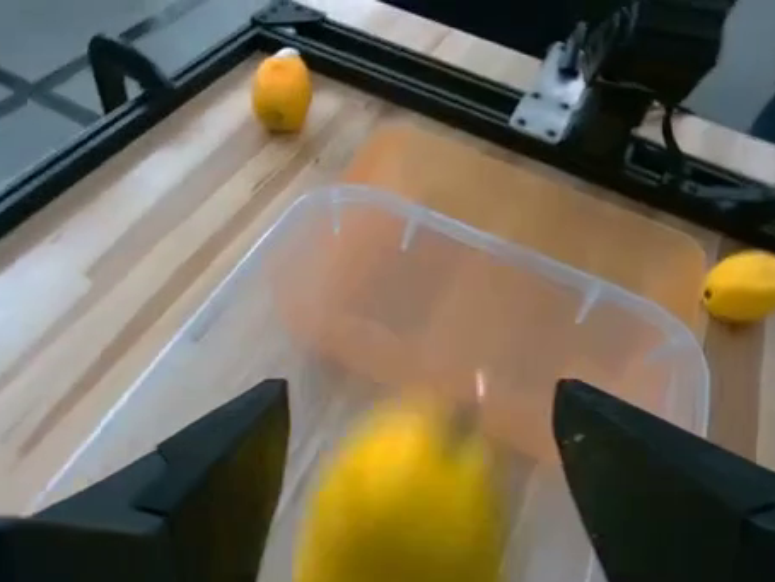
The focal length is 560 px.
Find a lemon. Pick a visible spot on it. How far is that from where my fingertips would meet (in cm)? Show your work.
Where the fingertips would meet: pixel (428, 409), depth ≈ 11.0 cm
Lemon: pixel (751, 279), depth ≈ 41.1 cm
Forward = object depth − fingertip depth = 41.1 − 11.0 = 30.1 cm
Right of the fingertips ≈ 27.1 cm
Down from the fingertips ≈ -4.4 cm
Total distance = √(forward² + right² + down²) = √(30.1² + 27.1² + (-4.4)²) = 40.7 cm
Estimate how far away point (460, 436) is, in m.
0.350
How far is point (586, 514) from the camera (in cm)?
9.4
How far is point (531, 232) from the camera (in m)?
0.464
